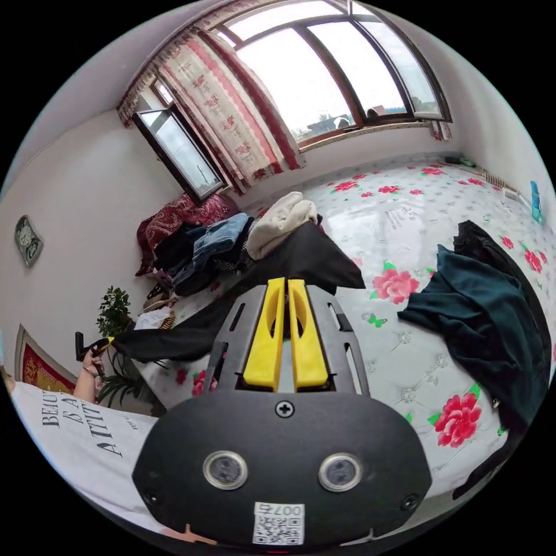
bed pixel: (405, 226)
